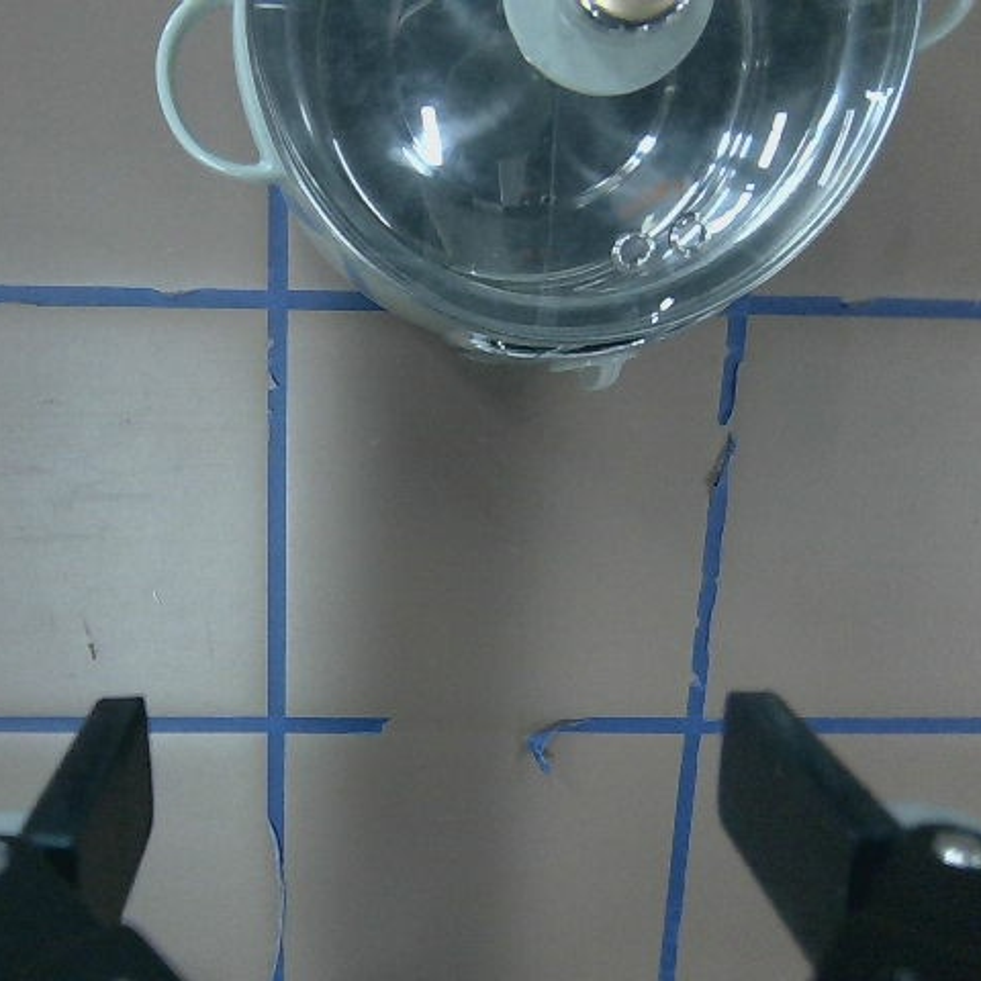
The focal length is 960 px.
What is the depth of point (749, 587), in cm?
52.6
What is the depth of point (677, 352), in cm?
49.6
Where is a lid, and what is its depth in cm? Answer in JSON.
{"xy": [554, 215], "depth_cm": 43.7}
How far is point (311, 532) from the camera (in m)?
0.51
